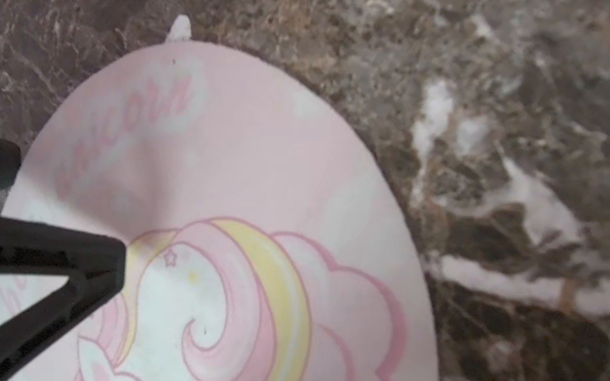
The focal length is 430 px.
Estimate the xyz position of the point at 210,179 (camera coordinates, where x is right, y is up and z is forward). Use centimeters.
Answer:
(-2.8, 0.2, 12.9)

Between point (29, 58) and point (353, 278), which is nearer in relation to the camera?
point (353, 278)

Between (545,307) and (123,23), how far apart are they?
0.487ft

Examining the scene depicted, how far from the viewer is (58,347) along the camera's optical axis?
15.0 centimetres

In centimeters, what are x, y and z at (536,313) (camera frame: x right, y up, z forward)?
(4.8, -2.4, 9.1)

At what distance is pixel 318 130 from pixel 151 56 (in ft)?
0.22

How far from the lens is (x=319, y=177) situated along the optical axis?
0.11 m

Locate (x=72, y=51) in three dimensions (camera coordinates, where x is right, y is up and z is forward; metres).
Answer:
(-0.087, 0.047, 0.162)

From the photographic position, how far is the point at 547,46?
9.6 centimetres

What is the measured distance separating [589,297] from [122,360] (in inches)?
5.15

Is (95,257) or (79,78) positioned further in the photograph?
(79,78)

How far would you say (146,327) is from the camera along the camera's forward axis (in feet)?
0.44

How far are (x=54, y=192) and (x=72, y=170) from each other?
0.01 meters

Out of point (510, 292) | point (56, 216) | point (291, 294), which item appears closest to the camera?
point (510, 292)

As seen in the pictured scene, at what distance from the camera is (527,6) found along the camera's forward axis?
9.9cm

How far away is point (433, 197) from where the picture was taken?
0.10 metres

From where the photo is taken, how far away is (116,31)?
0.15m

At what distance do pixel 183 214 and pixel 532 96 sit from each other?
9.6 centimetres

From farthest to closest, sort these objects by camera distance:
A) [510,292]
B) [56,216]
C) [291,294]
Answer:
[56,216], [291,294], [510,292]

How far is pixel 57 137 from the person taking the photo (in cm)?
16.1

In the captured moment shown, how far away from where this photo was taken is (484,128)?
99 mm

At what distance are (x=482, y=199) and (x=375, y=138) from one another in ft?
0.09

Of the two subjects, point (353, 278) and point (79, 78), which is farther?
point (79, 78)
